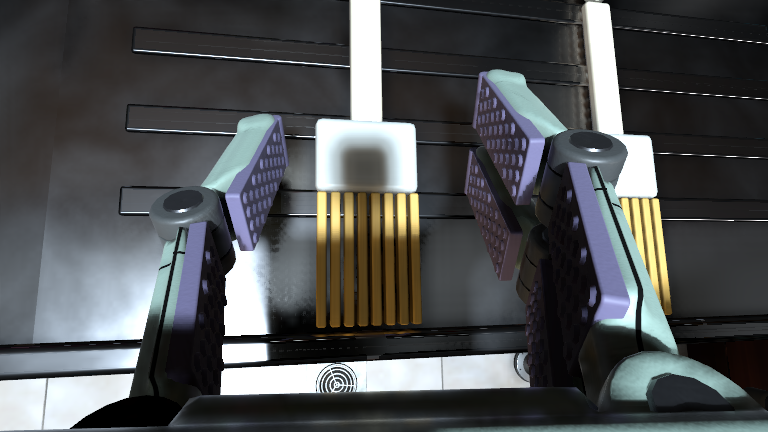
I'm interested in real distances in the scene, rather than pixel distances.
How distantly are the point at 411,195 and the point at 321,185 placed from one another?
38mm

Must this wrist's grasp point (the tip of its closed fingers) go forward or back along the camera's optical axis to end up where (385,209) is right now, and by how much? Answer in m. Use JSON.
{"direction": "forward", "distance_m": 0.047}

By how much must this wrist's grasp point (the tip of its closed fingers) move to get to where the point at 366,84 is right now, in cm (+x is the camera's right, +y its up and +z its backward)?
(-0.6, 4.1, -5.3)

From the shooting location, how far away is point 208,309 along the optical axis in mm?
75

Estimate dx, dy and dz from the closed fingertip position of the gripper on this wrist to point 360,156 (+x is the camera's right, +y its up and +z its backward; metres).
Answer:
(-0.008, 0.008, -0.047)

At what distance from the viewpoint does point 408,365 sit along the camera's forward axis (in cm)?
105.8

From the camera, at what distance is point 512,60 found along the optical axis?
204 mm

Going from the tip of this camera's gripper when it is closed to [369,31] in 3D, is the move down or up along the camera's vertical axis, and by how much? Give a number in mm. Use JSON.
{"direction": "up", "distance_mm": 66}

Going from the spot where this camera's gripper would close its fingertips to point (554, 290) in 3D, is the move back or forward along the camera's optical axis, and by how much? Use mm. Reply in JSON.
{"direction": "back", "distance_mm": 39}

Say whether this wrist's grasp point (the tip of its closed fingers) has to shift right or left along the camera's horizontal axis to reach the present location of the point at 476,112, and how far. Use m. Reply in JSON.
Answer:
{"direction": "right", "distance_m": 0.031}

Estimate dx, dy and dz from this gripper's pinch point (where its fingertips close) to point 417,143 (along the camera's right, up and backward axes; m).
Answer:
(0.017, 0.016, -0.060)

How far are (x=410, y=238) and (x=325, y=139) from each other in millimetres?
55

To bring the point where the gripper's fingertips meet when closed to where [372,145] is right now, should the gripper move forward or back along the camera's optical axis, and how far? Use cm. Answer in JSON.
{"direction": "forward", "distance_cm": 4.9}

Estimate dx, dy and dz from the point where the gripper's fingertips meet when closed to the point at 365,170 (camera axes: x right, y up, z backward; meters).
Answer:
(-0.006, 0.002, -0.046)

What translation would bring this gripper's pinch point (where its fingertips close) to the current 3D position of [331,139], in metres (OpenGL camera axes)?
(-0.020, 0.015, -0.046)

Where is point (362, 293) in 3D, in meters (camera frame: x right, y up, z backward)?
(-0.009, -0.031, -0.169)

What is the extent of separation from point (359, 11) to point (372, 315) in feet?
0.44

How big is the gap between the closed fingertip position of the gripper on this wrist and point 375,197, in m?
0.05

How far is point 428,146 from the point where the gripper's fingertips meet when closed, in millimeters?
67

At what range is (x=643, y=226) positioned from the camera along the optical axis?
19.9 cm
